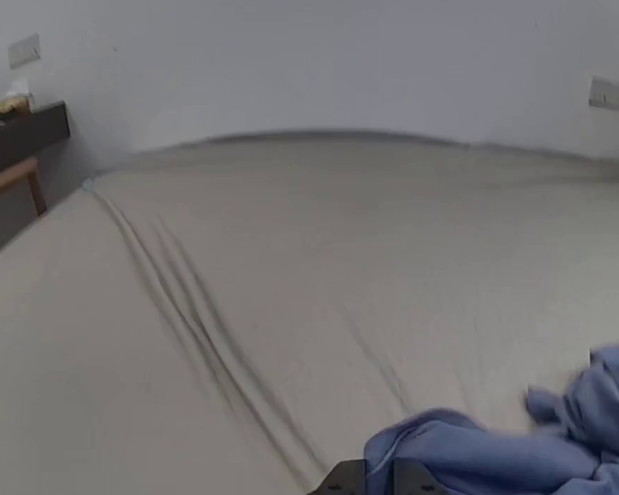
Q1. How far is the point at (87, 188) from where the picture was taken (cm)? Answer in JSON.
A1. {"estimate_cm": 107.6}

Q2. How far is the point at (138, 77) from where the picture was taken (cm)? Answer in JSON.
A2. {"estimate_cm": 128.8}

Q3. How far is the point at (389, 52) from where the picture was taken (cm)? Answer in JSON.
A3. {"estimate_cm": 119.3}

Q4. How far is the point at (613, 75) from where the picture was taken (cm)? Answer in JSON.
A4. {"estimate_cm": 109.5}

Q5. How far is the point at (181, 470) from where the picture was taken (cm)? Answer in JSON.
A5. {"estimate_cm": 29.9}

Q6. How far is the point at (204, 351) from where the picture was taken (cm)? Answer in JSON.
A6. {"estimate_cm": 43.2}

